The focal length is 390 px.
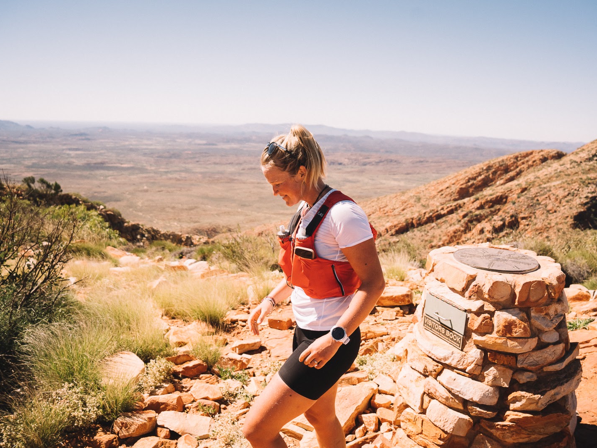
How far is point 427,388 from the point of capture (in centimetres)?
272

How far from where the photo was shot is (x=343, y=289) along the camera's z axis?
1938 mm

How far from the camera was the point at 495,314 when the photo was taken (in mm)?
2497

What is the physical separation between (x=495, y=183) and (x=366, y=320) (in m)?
17.7

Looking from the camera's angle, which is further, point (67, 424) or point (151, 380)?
point (151, 380)

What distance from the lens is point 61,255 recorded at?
4.67 metres

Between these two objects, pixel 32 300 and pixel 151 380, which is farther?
pixel 32 300

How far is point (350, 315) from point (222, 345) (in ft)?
11.0

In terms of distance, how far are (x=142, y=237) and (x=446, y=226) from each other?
12.9 metres

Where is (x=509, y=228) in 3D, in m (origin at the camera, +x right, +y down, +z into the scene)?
(8.07, 0.18, 14.73)

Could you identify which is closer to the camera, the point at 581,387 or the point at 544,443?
the point at 544,443

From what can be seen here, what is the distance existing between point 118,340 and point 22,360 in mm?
818

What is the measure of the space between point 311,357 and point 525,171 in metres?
21.8

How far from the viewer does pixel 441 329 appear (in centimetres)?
274

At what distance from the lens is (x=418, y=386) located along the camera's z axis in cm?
280

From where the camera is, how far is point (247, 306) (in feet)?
19.4

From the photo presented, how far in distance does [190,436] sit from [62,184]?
67.6 m

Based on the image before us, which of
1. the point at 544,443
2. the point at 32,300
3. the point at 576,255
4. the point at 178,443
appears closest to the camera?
the point at 544,443

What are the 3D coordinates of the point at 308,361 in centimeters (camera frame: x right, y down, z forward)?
(4, 61, 174)

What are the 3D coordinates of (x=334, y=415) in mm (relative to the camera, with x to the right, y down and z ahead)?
(199, 1059, 2166)

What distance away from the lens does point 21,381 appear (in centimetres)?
347

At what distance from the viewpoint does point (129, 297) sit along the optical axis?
5307 mm

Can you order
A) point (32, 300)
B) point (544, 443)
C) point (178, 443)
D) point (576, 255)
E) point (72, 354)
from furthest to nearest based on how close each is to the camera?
point (576, 255) → point (32, 300) → point (72, 354) → point (178, 443) → point (544, 443)
